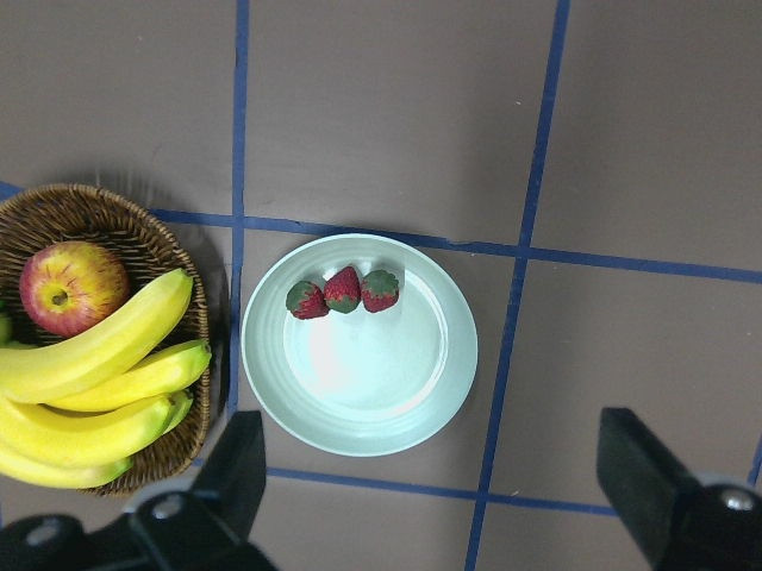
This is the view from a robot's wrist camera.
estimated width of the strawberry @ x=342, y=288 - 28 millimeters
